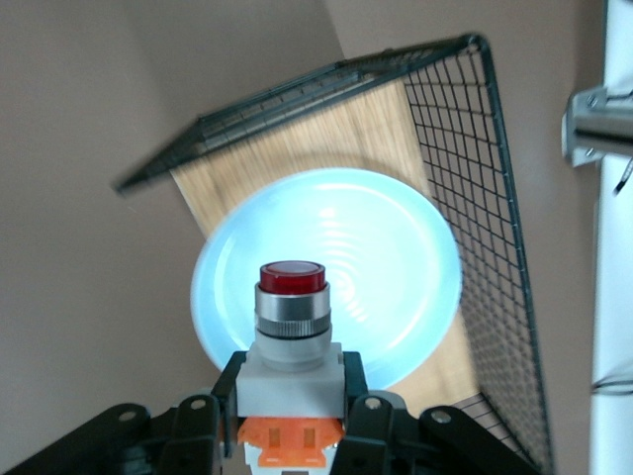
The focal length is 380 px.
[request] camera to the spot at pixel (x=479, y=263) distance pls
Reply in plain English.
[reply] The spot at pixel (x=479, y=263) appears at a camera distance of 23.9 centimetres.
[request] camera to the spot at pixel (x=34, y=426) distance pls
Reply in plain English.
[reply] The spot at pixel (x=34, y=426) appears at a camera distance of 46.8 centimetres.
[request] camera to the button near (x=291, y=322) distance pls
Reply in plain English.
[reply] The button near (x=291, y=322) appears at a camera distance of 12.7 centimetres.
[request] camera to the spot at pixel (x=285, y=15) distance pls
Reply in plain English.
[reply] The spot at pixel (x=285, y=15) appears at a camera distance of 34.7 centimetres.
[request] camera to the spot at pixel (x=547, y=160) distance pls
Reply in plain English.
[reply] The spot at pixel (x=547, y=160) appears at a camera distance of 44.1 centimetres.
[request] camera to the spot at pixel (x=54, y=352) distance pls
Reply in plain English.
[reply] The spot at pixel (x=54, y=352) appears at a camera distance of 43.7 centimetres.
